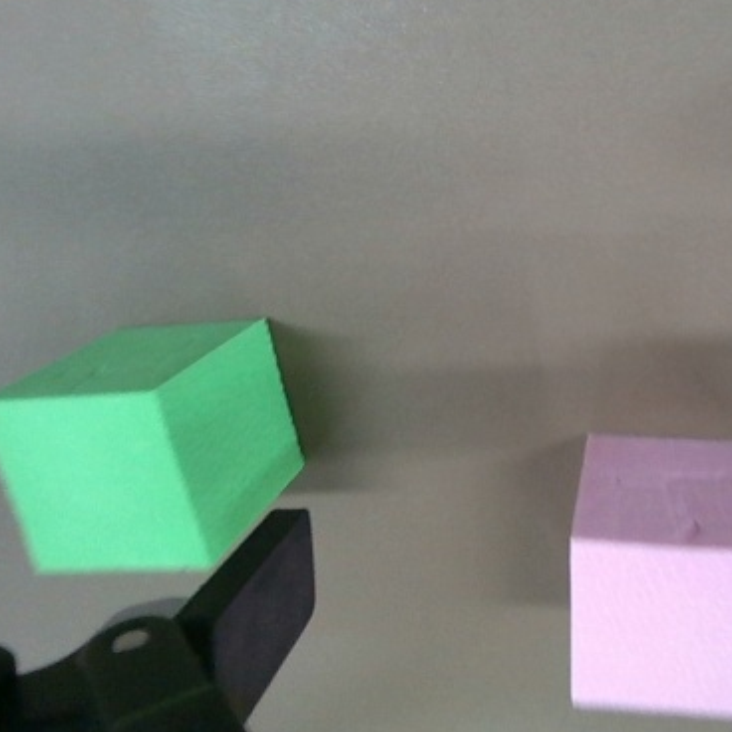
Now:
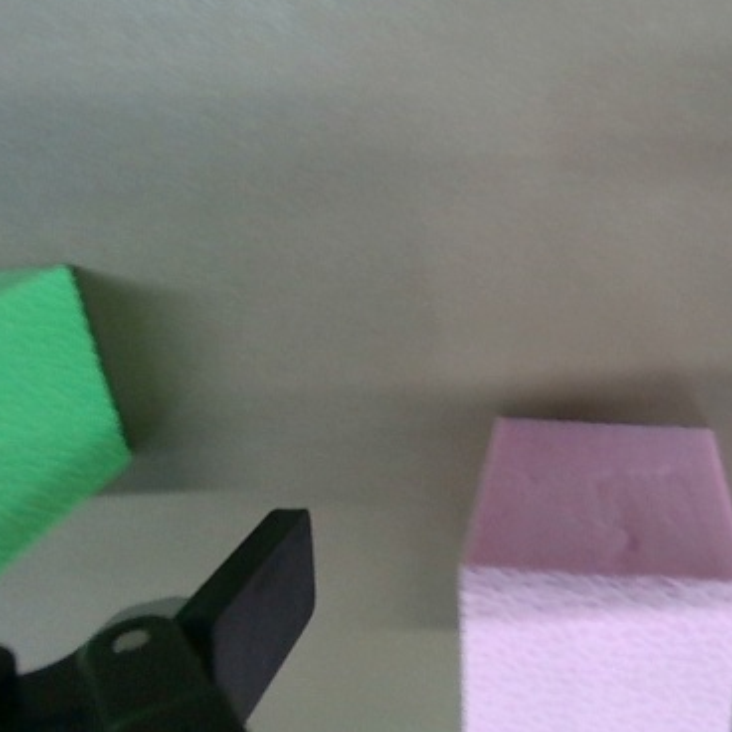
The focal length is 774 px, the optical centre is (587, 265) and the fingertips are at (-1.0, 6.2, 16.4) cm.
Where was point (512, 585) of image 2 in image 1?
[607, 556]
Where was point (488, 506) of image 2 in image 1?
[586, 496]
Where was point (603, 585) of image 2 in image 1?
[677, 556]
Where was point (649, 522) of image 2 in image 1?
[709, 512]
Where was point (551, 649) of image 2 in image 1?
[638, 606]
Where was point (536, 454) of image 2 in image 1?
[620, 459]
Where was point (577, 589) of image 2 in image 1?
[657, 560]
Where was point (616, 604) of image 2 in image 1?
[686, 571]
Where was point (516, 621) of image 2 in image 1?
[611, 583]
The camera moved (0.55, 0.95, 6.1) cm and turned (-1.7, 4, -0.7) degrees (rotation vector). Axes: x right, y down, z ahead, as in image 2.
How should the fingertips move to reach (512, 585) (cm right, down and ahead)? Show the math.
In image 1: (607, 556)
Lens distortion: small
With the camera's turn undone = (607, 556) rotated by (1.7, -4, 0.7) degrees = (550, 530)
Parallax in y = 530 − 585 = -55 px
Pixels from centre = 530 − 265 = 265 px
Depth = (focal length × move down − pixels from centre × move ahead) ÷ parallax = (774 × 0.95 − 265 × 6.1) ÷ (-55) = (735.3 − 1616.5) ÷ (-55) = -881.2 ÷ (-55) = 16.0 cm
Right of the camera = (x − centre x) × depth ÷ focal length = (512 − 587) × 16.0 ÷ 774 = -1.6 cm
Down from the camera = (y − centre y) × depth ÷ focal length = (585 − 265) × 16.0 ÷ 774 = 6.6 cm
Offset = (right, down, depth) − fingertips = (-1.6, 6.6, 16.0) − (-1.0, 6.2, 16.4) = (-0.6, 0.4, -0.4) cm
Would closing now pinch that exact spot? yes
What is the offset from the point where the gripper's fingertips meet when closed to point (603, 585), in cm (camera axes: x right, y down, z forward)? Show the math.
In image 1: (677, 556)
Lens distortion: small
With the camera's turn undone = (677, 556) rotated by (1.7, -4, 0.7) degrees = (619, 529)
Parallax in y = 529 − 585 = -56 px
Pixels from centre = 529 − 265 = 264 px
Depth = (focal length × move down − pixels from centre × move ahead) ÷ parallax = (774 × 0.95 − 264 × 6.1) ÷ (-56) = (735.3 − 1610.4) ÷ (-56) = -875.1 ÷ (-56) = 15.6 cm
Right of the camera = (x − centre x) × depth ÷ focal length = (603 − 587) × 15.6 ÷ 774 = 0.3 cm
Down from the camera = (y − centre y) × depth ÷ focal length = (585 − 265) × 15.6 ÷ 774 = 6.4 cm
Offset = (right, down, depth) − fingertips = (0.3, 6.4, 15.6) − (-1.0, 6.2, 16.4) = (1.3, 0.2, -0.8) cm
Would closing now pinch that exact spot? yes
